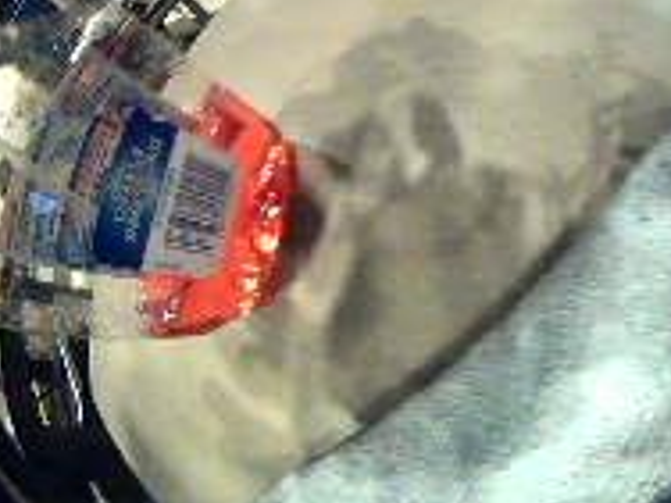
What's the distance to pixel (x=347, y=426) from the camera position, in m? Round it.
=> ~0.11 meters.
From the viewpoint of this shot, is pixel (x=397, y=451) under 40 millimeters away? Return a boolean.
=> False
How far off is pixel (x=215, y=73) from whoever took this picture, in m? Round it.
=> ~0.21 meters.
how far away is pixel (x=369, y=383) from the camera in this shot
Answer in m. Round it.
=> ~0.11 meters.
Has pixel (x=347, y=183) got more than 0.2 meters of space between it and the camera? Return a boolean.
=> False
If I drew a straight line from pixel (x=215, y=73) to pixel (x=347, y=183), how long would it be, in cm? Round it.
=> ~19 centimeters.
